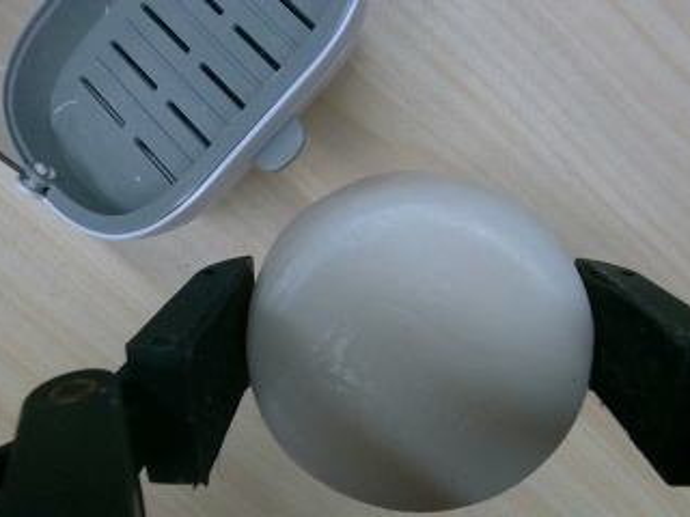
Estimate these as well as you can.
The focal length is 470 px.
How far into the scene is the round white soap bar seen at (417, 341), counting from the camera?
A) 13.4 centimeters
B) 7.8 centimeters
B)

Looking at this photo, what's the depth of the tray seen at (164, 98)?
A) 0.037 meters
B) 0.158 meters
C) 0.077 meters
B)

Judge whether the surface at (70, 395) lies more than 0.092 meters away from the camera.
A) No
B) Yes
A)

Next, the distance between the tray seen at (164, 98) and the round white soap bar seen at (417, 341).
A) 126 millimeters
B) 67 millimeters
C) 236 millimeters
A)

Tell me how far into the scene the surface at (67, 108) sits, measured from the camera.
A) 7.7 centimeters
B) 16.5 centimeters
B)

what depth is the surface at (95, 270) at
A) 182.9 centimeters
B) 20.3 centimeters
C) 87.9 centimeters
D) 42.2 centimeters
B)

